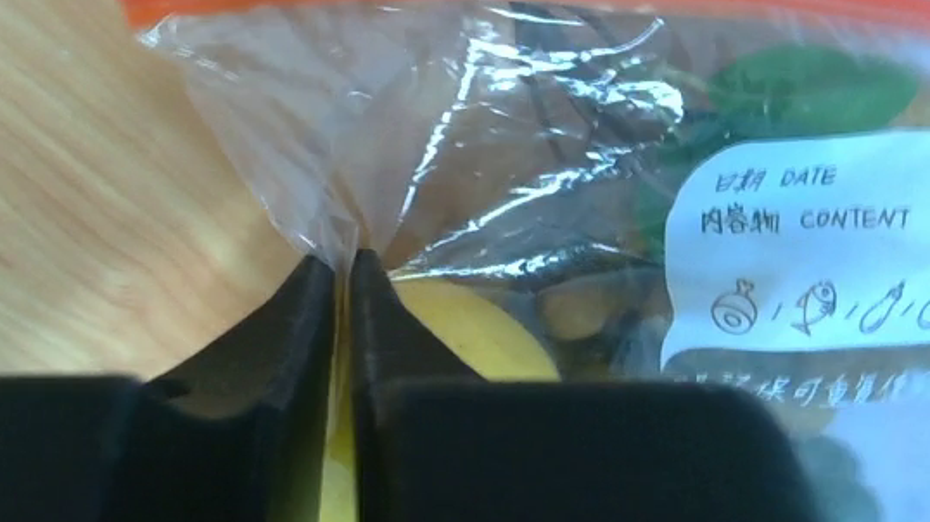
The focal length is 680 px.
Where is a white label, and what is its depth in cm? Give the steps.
Position in the image: (797, 241)
Endpoints: (787, 141), (804, 349)
Size in the image = √((804 - 787)² + (349 - 141)²) = 209 px
Real size ≈ 5.1 cm
Depth = focal length × real size / size in the image = 680 × 5.1 / 209 = 16.6 cm
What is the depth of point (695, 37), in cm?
17.6
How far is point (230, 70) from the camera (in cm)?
15.0
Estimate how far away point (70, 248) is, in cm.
15.5
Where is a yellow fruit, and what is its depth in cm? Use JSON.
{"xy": [474, 327], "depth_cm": 15.1}
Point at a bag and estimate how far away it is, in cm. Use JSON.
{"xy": [616, 163], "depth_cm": 17.7}
